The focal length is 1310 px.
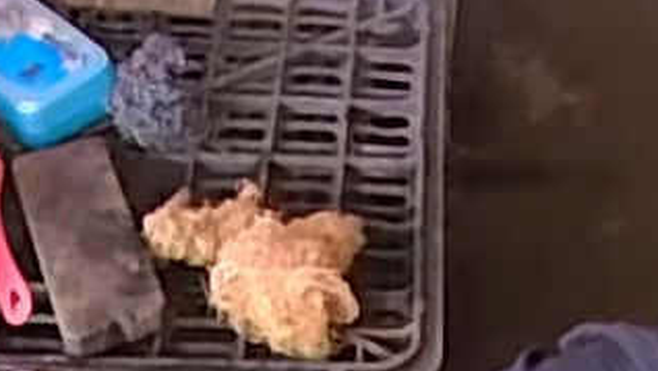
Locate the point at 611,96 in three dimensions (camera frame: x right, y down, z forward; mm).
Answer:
(279, -88, 1285)

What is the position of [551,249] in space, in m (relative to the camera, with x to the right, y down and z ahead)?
(0.207, 0.060, 1.209)

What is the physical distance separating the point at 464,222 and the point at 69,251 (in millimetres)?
547

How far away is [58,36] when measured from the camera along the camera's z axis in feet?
2.749

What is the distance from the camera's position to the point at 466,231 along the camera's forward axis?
3.972 ft

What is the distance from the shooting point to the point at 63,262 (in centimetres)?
73.7

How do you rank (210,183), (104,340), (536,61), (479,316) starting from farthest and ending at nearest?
(536,61), (479,316), (210,183), (104,340)

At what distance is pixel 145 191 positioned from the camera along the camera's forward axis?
84.0 cm

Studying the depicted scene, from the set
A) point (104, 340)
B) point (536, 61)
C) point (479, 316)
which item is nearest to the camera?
point (104, 340)

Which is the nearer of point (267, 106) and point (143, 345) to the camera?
point (143, 345)

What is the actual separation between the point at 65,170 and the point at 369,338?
21.1cm

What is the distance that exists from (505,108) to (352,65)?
1.359 ft

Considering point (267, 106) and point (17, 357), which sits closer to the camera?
point (17, 357)

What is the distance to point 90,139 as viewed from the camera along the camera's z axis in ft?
2.619

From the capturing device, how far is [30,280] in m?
0.745

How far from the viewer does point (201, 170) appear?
0.827 m

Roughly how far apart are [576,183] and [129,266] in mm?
612

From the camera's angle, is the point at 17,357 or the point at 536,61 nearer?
the point at 17,357

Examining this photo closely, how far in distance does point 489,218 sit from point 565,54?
9.30 inches

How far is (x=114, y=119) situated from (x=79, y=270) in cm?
13.0

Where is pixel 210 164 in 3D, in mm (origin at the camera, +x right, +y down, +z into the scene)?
(-74, -13, 827)

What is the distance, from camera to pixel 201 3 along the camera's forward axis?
3.056 ft

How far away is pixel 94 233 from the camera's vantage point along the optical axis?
747 mm
